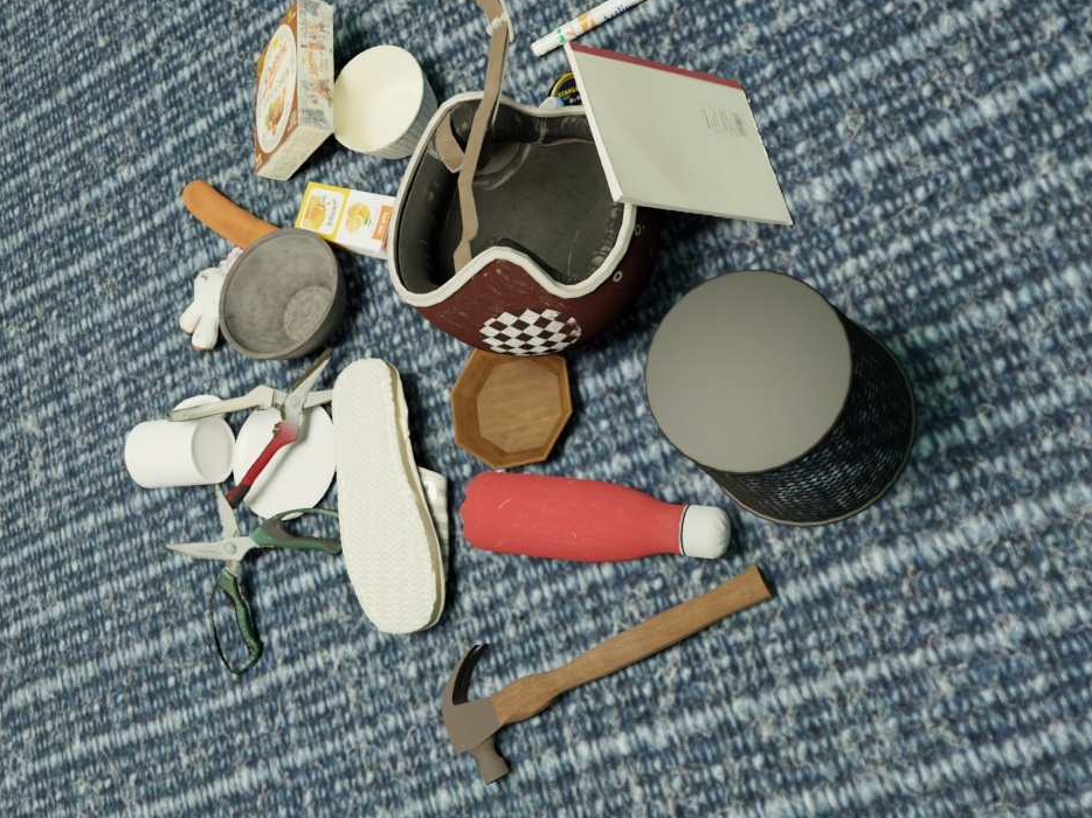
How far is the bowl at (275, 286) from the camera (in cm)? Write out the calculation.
Edge pixels: (283, 228), (283, 359)
Actual size ~ 13.9 cm
Size in pixels = 359 - 228 = 131 px
Focal length ~ 1070 px
Distance from the camera = focal length * actual size / size in pixels = 1070 * 13.9 / 131 = 113.5 cm
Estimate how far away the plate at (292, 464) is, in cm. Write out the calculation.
Edge pixels: (269, 407), (269, 517)
Actual size ~ 11.7 cm
Size in pixels = 517 - 407 = 110 px
Distance from the camera = focal length * actual size / size in pixels = 1070 * 11.7 / 110 = 113.8 cm
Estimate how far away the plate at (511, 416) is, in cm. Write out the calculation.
Edge pixels: (451, 409), (573, 409)
Actual size ~ 11.6 cm
Size in pixels = 573 - 451 = 122 px
Distance from the camera = focal length * actual size / size in pixels = 1070 * 11.6 / 122 = 101.7 cm
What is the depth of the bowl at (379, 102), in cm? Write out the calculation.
Edge pixels: (385, 44), (385, 158)
Actual size ~ 12.0 cm
Size in pixels = 158 - 44 = 114 px
Distance from the camera = focal length * actual size / size in pixels = 1070 * 12.0 / 114 = 112.6 cm
